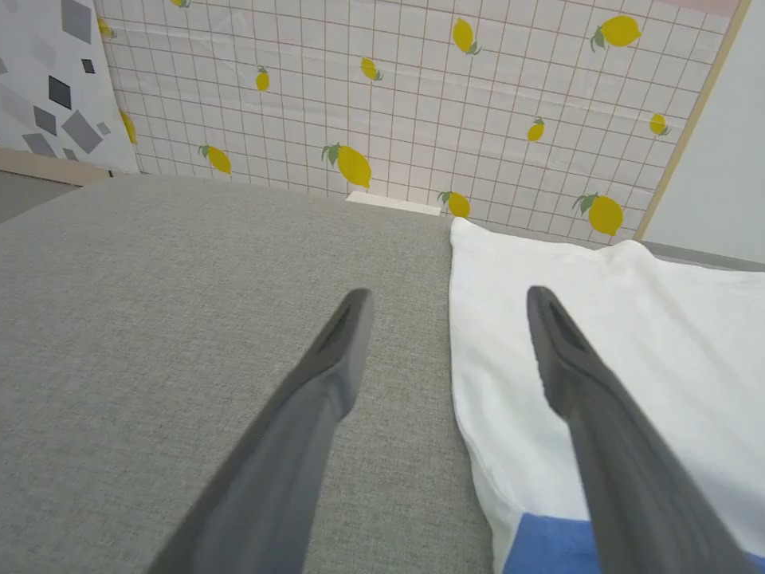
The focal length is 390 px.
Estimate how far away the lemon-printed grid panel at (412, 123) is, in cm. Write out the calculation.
Actual size ≈ 125.7 cm
Opposite edges: (133, 123), (687, 123)
Size in the image = 687 - 133 = 554 px
Distance = focal length · actual size / size in the image = 390 · 125.7 / 554 = 88.5 cm
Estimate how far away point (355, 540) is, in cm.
15.4
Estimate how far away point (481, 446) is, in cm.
19.0
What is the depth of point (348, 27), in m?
0.76
